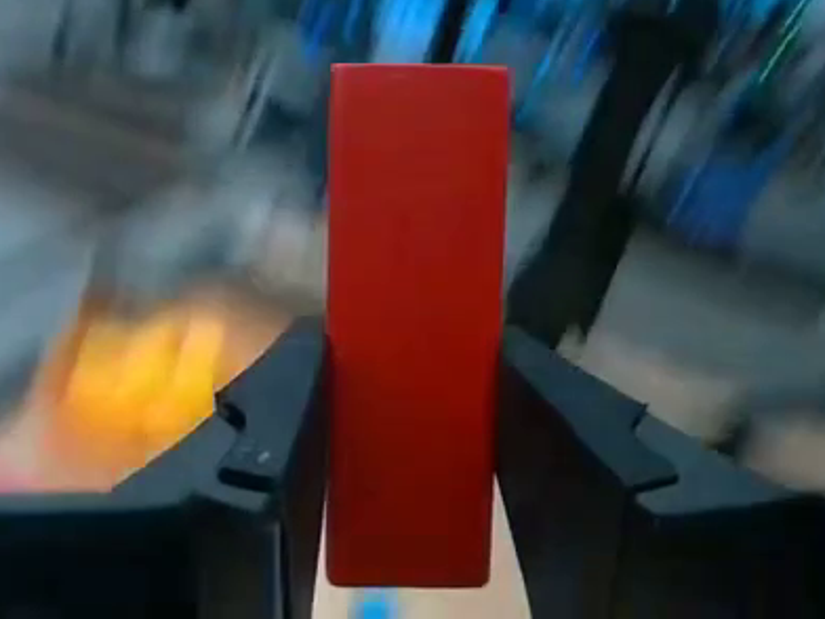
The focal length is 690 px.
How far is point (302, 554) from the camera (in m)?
0.070
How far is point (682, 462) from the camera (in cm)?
6.4
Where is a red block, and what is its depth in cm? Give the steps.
Location: (413, 316)
Edge pixels: (327, 322), (502, 327)
Span in the image = sqrt((502 - 327)**2 + (327 - 322)**2) = 175 px
Physical span ~ 2.3 cm
Distance = focal length * physical span / span in the image = 690 * 2.3 / 175 = 9.1 cm
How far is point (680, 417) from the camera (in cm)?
69.5
